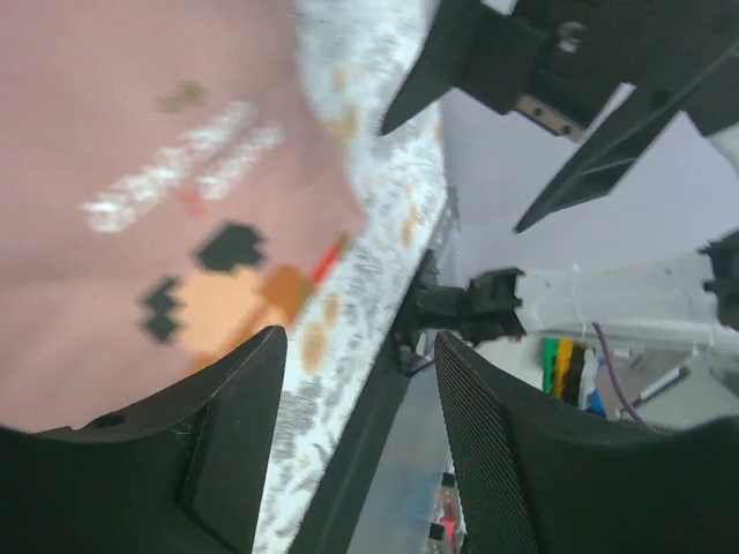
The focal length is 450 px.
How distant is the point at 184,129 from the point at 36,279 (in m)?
0.09

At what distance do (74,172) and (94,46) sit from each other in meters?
0.05

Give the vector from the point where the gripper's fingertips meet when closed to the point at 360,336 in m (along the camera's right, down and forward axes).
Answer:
(0.002, 0.038, 0.315)

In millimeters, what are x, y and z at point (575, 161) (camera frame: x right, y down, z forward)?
(100, -56, 209)

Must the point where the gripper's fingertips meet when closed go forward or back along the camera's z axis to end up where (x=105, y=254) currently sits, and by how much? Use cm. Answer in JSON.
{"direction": "forward", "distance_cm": 1.9}

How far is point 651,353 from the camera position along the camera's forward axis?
987 mm

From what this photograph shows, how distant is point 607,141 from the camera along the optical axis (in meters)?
0.20

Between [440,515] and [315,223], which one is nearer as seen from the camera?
[315,223]

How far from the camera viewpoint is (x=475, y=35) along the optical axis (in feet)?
0.79

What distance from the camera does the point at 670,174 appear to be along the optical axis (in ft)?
2.22

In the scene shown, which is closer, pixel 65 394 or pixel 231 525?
pixel 231 525

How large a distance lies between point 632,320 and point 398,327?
0.26 metres

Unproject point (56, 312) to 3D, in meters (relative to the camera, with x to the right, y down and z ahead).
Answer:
(-0.104, 0.011, 0.153)

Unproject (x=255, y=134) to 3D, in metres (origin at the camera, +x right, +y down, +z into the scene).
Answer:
(-0.058, -0.082, 0.252)

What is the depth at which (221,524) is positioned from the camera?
0.285ft

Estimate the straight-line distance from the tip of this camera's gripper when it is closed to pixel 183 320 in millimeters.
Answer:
96

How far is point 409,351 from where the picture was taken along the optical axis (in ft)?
1.94

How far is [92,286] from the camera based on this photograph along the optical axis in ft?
0.54

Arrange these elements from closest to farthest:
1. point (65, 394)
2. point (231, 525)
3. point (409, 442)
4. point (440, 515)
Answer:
point (231, 525)
point (65, 394)
point (409, 442)
point (440, 515)

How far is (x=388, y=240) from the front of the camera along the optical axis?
0.53 meters

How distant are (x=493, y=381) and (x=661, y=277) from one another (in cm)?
47.3

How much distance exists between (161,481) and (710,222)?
0.87m

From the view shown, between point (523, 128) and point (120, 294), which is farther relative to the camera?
point (523, 128)

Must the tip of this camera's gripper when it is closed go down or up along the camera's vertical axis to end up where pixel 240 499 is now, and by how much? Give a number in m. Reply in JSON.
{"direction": "down", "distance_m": 0.030}

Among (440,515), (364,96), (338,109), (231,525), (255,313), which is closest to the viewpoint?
(231,525)

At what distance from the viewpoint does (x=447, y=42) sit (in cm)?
22.6

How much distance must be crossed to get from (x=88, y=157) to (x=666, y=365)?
1068mm
